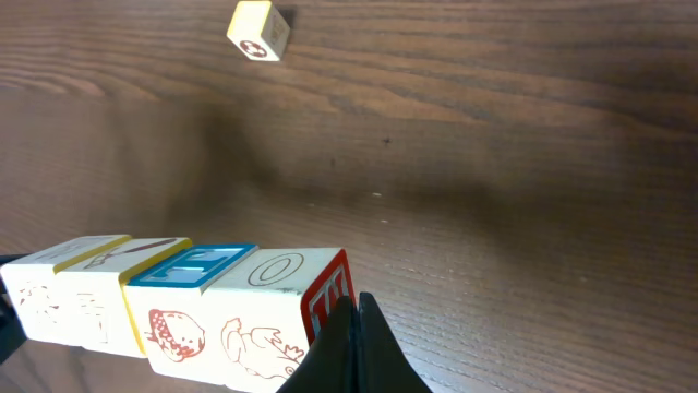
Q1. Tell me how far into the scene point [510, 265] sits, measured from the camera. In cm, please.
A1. 18.9 centimeters

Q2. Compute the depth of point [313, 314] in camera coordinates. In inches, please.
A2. 3.4 inches

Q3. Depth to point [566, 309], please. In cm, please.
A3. 17.6 centimeters

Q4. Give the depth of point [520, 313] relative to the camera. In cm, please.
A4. 18.2 centimeters

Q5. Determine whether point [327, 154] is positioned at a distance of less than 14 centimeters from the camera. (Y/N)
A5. N

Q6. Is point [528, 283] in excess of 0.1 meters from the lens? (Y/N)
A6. Y

